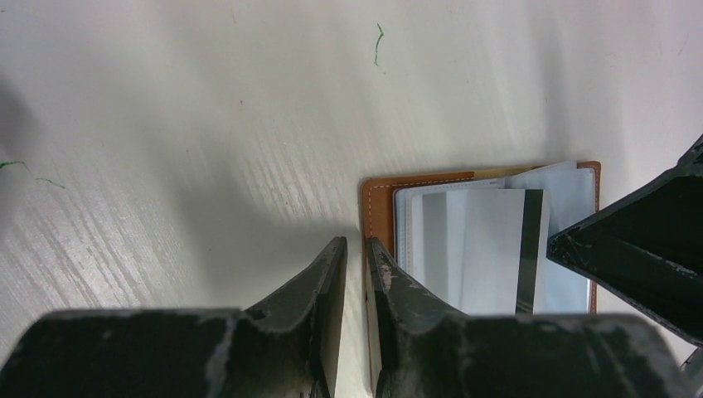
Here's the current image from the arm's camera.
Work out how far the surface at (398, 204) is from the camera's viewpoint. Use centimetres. The surface at (398, 204) has a depth from the camera of 15.1cm.
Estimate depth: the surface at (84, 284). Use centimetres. The z-distance from the camera to the surface at (84, 284) is 11.1cm.
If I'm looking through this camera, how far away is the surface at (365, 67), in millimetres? From the viewpoint of this photo, the surface at (365, 67) is 142mm away.
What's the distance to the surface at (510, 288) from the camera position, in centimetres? Relative to the camera, the surface at (510, 288) sits at a depth of 17.9cm.
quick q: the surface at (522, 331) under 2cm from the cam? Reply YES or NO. NO.
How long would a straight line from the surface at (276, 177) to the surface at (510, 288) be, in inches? The estimated distance from the surface at (510, 288) to the surface at (276, 177) is 5.0in.
